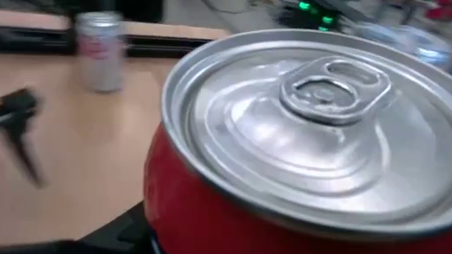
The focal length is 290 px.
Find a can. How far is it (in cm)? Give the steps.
Pixel: (100, 26)
Opposite edges: (98, 12), (104, 92)
Size in the image = sqrt((104 - 98)^2 + (92 - 12)^2) = 80 px
Real size: about 13.0 cm
Depth = focal length * real size / size in the image = 290 * 13.0 / 80 = 47.1 cm
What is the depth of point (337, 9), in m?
3.177
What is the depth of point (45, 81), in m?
0.496
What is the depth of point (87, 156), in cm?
40.4
